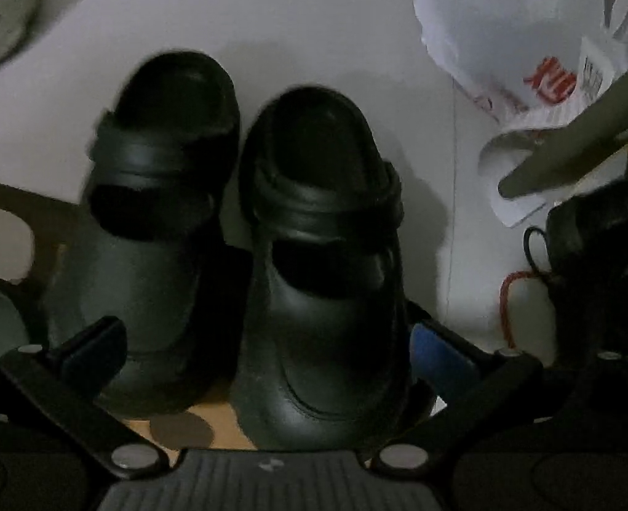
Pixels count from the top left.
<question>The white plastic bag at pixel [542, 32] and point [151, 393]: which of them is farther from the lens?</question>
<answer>white plastic bag at pixel [542, 32]</answer>
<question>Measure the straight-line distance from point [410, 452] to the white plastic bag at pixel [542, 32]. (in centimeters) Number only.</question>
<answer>35.1</answer>
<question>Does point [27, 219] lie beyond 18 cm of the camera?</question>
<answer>yes</answer>
